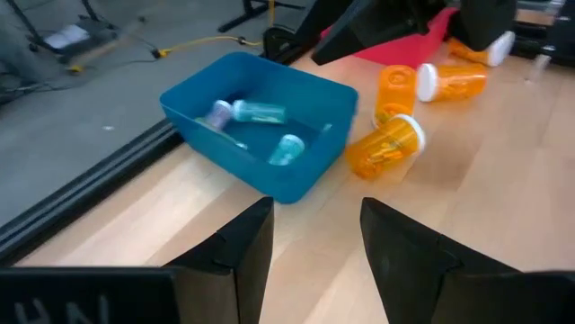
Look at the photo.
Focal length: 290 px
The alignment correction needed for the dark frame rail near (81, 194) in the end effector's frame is 23 centimeters left and 8 centimeters down.
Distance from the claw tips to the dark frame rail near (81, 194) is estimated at 29 centimeters.
